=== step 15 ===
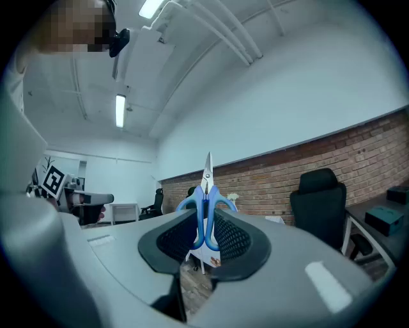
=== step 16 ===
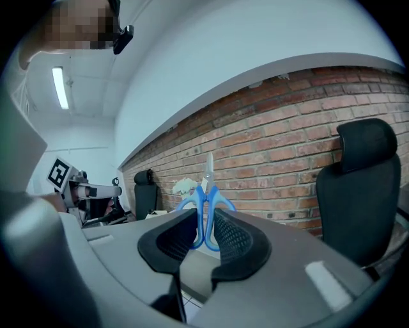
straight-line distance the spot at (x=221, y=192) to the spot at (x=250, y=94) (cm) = 54
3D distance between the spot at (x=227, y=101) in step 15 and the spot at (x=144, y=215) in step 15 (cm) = 312
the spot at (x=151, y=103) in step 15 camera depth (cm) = 209
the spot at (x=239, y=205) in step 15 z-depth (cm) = 112
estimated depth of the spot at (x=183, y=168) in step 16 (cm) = 70
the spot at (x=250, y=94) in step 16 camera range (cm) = 39
